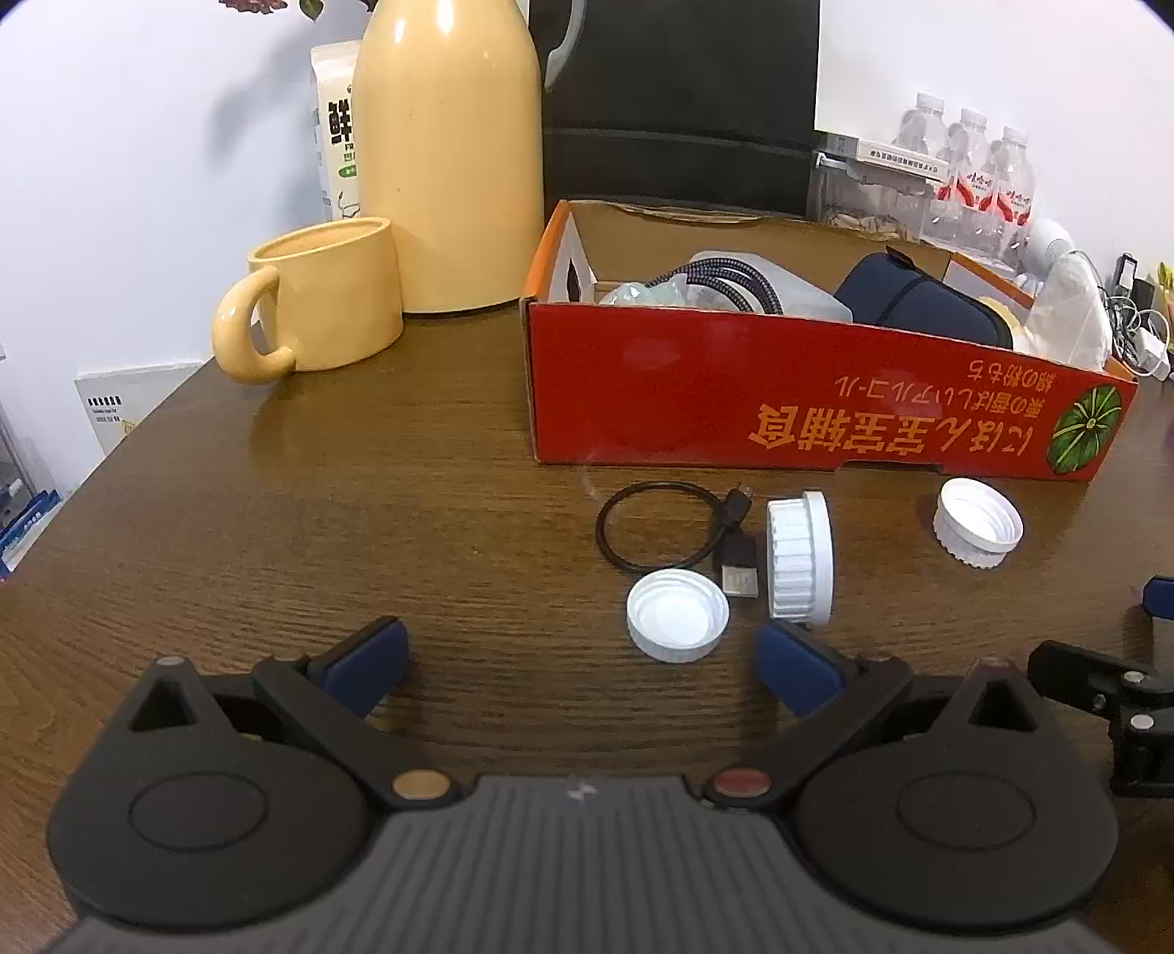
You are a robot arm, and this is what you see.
### After turning the picture upside down, would the yellow mug end up nearer the bottom edge than the ribbed white lid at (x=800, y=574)?
Yes.

### When resizing the outline of the yellow mug to match the small white cap at (x=679, y=614), would a scale factor below 1 be an error?
No.

### Printed on a clear overhead transparency and flipped over, which side of the yellow mug would the small white cap at (x=679, y=614) show up on, left or right?
Left.

### Would the ribbed white lid be on the right or left hand side of a person facing the camera head-on?
Left.

### Which item needs a wide doorway for the arm to carry it through, the yellow mug or the small white cap at (x=679, y=614)?
The yellow mug.

### With the camera looking straight north, which compass direction, west or east, leads from the yellow mug toward the ribbed white lid?
East.

